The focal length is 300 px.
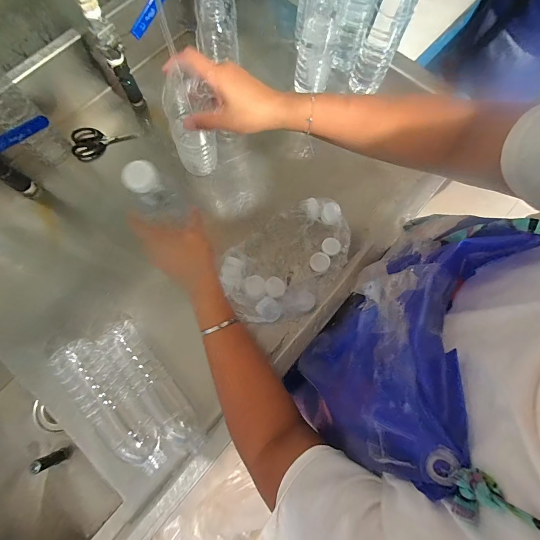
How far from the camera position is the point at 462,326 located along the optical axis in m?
0.202

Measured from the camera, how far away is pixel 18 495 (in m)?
0.727

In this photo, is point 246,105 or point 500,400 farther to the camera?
point 246,105

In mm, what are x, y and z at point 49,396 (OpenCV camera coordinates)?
(-329, 189, 453)

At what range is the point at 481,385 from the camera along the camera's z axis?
0.164 metres

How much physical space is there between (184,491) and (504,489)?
0.413 m

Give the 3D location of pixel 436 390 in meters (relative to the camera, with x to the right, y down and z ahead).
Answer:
(0.097, 0.070, 0.177)

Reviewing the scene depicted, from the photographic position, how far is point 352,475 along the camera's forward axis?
0.706 feet

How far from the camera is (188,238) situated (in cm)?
38.2

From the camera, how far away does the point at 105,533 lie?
39.6 centimetres

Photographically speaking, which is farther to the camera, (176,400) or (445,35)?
(445,35)

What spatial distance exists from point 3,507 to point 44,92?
919 millimetres

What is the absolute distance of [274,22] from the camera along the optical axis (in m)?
0.648

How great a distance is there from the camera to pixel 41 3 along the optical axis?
50.1 centimetres

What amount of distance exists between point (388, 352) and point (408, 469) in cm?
7.1

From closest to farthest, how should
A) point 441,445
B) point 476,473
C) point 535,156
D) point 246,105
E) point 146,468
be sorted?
point 476,473 < point 441,445 < point 535,156 < point 246,105 < point 146,468

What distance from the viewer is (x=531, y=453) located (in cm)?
13.3

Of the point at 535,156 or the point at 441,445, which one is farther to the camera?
the point at 535,156

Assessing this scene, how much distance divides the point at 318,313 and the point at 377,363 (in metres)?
0.256

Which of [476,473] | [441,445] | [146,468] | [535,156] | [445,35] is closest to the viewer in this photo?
[476,473]

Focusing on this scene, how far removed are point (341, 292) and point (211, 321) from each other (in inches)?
9.01

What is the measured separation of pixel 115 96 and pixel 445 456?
0.711m

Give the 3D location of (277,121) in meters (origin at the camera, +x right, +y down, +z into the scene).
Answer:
(0.010, -0.179, 0.364)
